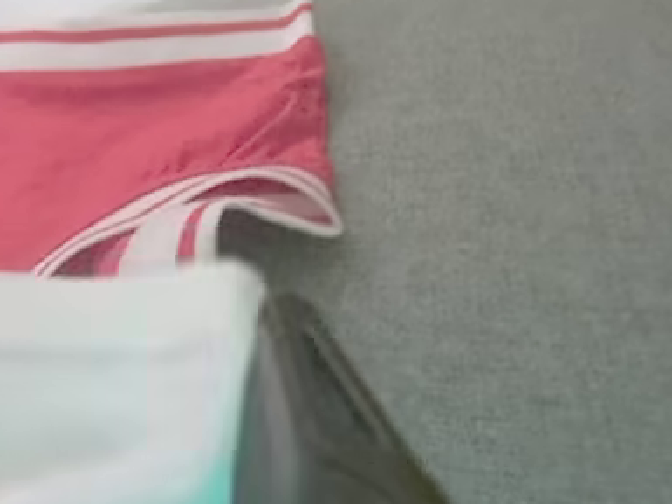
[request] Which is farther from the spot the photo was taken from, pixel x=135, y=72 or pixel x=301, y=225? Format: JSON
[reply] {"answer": "pixel x=135, y=72"}
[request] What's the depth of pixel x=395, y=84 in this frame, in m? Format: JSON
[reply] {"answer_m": 0.256}
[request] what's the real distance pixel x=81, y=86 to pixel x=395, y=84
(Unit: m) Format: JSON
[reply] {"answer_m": 0.090}
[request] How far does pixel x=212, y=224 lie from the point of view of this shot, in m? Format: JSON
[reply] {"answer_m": 0.180}
